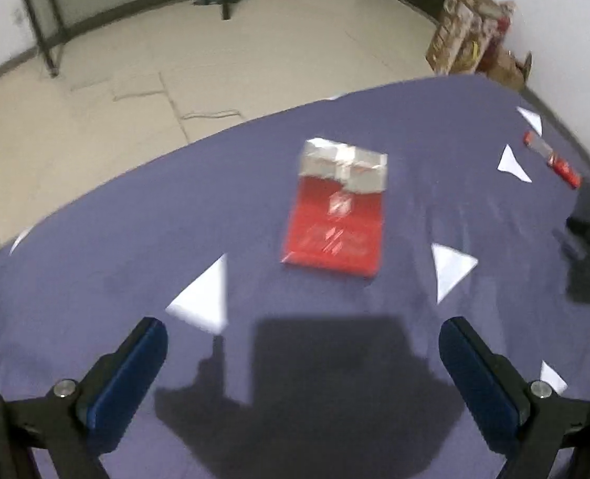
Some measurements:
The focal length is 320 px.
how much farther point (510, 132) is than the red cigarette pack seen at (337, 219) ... 7.6 centimetres
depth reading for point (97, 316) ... 15.9 centimetres
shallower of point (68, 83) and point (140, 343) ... point (140, 343)
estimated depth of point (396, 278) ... 18.5 centimetres
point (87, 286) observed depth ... 16.6 centimetres
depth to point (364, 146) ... 22.4 centimetres
